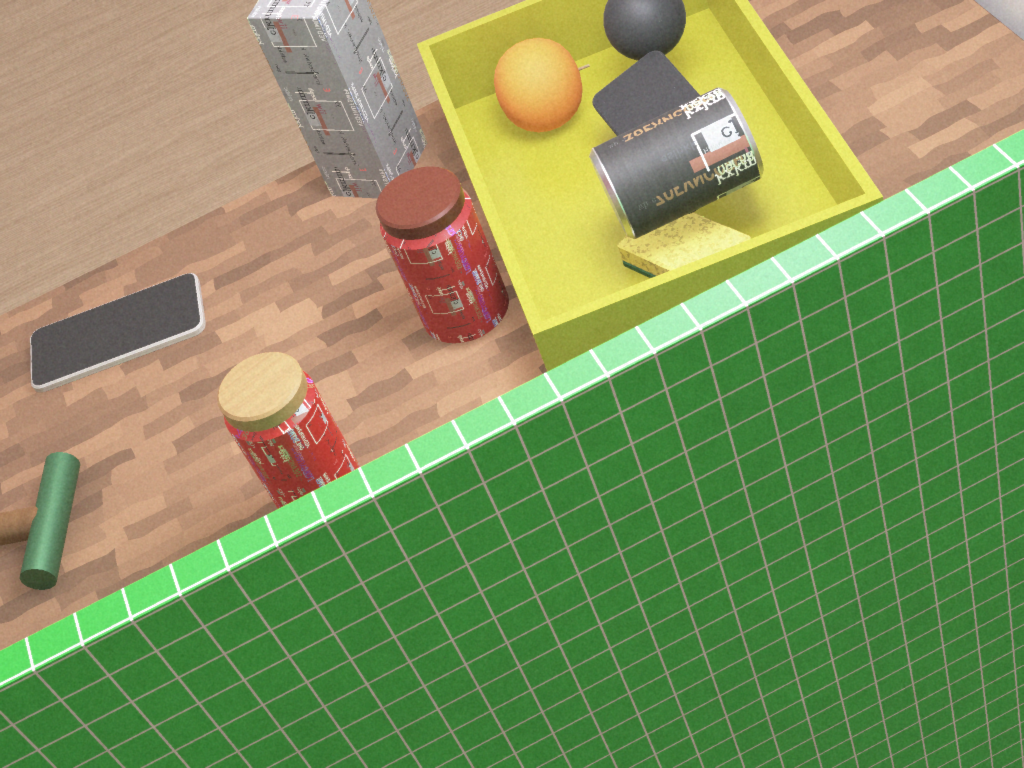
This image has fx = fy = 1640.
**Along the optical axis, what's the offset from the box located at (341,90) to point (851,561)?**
about -388 millimeters

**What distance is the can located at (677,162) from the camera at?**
about 1167 millimeters

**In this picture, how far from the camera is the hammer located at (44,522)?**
about 1216 millimeters

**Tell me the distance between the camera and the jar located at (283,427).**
about 1077 millimeters

